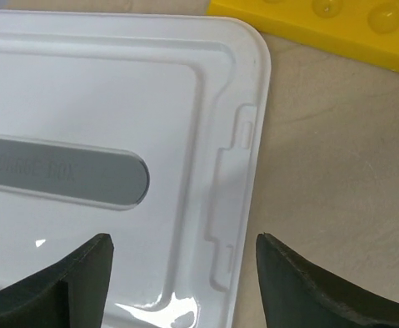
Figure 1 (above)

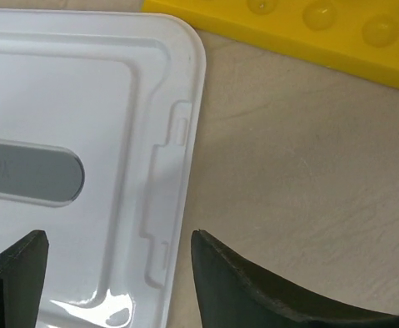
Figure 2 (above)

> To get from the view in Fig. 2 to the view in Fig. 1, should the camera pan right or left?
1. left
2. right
1
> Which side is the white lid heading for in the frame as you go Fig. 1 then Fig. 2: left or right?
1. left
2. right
1
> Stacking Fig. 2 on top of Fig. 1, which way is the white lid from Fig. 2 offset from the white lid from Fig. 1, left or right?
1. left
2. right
1
